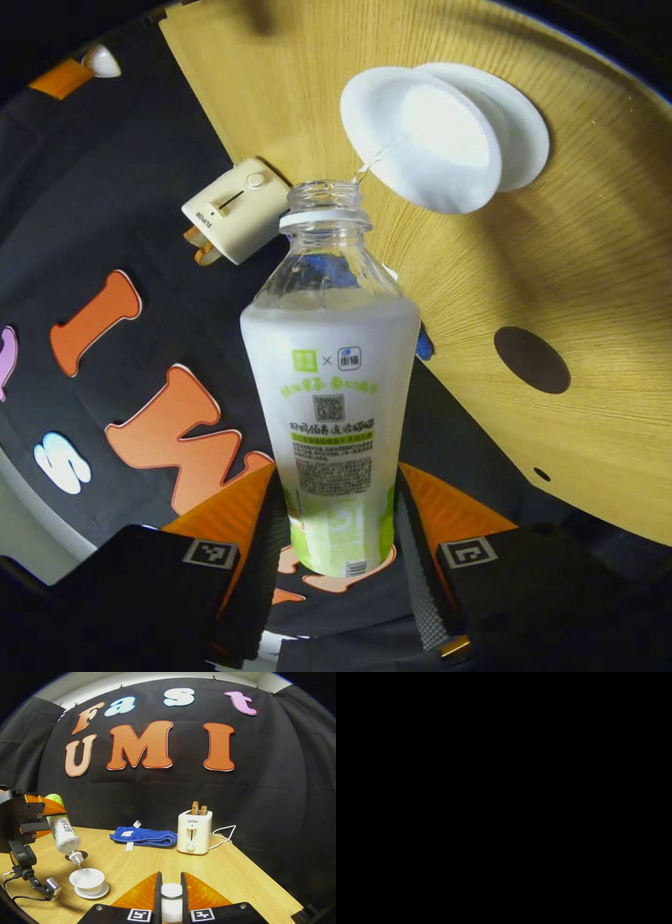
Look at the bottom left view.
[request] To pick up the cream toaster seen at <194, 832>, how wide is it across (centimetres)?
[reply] I'd estimate 12.4 cm.
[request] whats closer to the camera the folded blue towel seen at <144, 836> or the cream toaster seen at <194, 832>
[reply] Closer: the cream toaster
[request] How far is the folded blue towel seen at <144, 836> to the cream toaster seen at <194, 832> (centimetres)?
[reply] My estimate is 26.5 cm.
